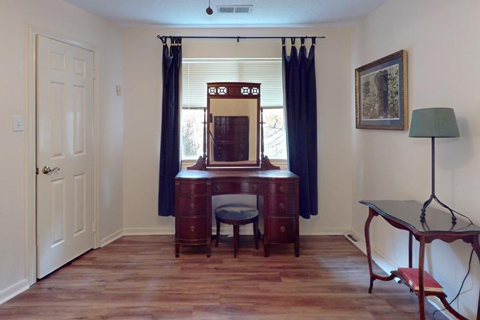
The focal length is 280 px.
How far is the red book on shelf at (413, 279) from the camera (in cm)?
177.2
